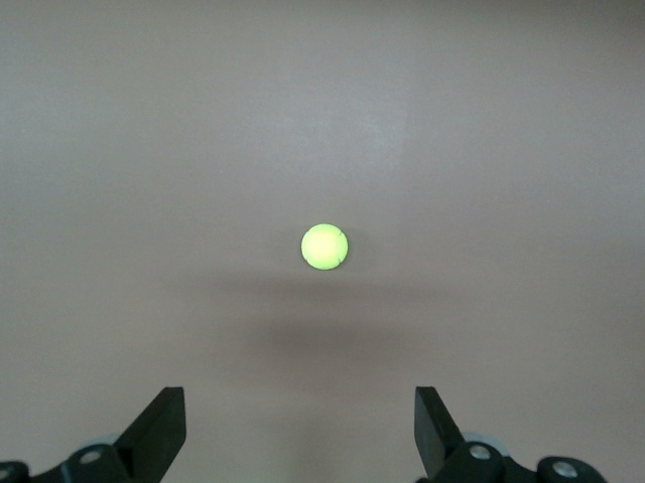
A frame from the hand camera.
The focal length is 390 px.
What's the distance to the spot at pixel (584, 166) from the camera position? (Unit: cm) 56.6 cm.
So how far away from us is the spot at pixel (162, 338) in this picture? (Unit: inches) 24.5 in.
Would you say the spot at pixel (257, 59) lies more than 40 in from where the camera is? No.
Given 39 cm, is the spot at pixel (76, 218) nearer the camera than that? No.
